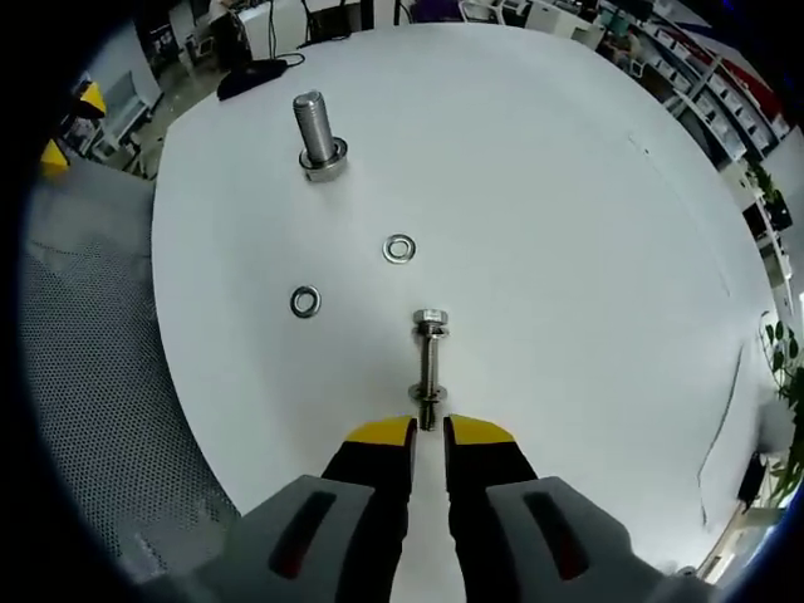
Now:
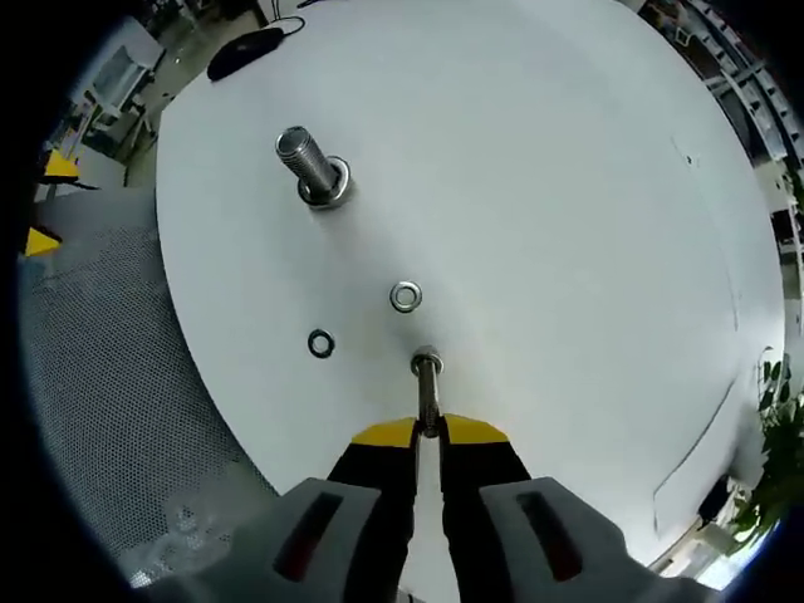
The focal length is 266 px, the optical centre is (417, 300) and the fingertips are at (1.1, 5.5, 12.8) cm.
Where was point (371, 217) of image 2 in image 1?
[363, 186]
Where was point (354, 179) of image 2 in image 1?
[349, 160]
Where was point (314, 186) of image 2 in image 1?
[315, 151]
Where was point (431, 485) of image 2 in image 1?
[431, 485]
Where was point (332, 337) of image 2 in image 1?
[318, 294]
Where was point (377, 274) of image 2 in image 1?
[368, 231]
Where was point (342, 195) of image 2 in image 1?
[338, 165]
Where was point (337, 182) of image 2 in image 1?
[336, 152]
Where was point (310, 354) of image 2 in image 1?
[293, 314]
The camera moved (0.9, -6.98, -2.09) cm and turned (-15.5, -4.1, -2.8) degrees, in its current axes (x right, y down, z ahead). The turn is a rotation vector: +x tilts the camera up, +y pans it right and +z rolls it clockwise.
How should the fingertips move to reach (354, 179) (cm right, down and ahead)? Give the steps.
In image 1: (349, 160)
Lens distortion: too large to triangulate
Depth by eye: about 16.7 cm
Right of the camera: about -4.4 cm
Down from the camera: about -8.4 cm
From the fingertips = (right, down, depth) - fingertips = (-4.4, -8.4, 16.7) - (1.1, 5.5, 12.8) = (-5.5, -13.9, 3.9) cm
Between the fingers? no
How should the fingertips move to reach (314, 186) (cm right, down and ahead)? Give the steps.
In image 1: (315, 151)
Lens distortion: too large to triangulate
Depth by eye: about 14.0 cm
Right of the camera: about -6.2 cm
Down from the camera: about -6.8 cm
From the fingertips = (right, down, depth) - fingertips = (-6.2, -6.8, 14.0) - (1.1, 5.5, 12.8) = (-7.3, -12.3, 1.2) cm
Between the fingers? no
